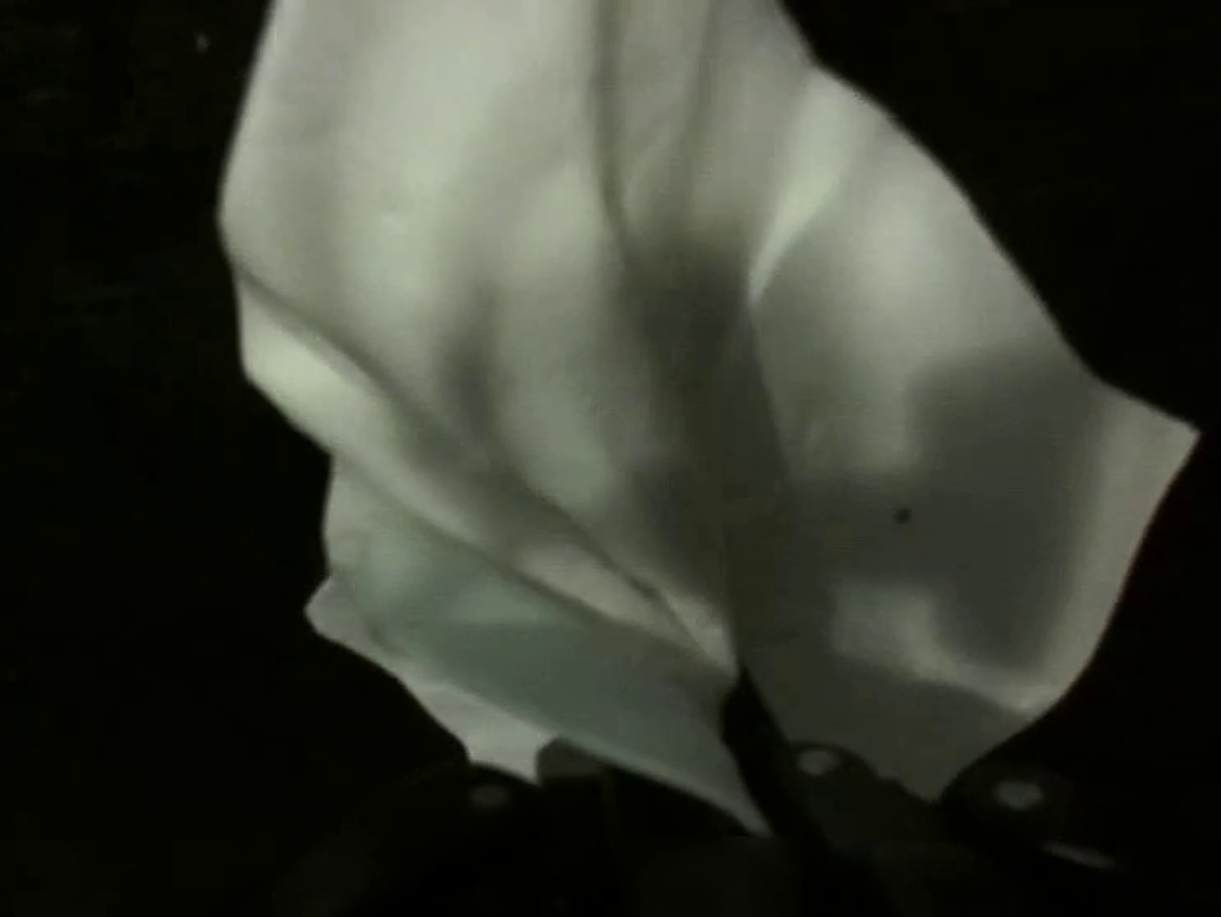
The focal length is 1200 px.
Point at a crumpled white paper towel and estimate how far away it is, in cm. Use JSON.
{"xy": [516, 329], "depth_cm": 14.8}
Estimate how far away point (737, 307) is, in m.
0.154
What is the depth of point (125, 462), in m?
0.176
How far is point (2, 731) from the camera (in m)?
0.202
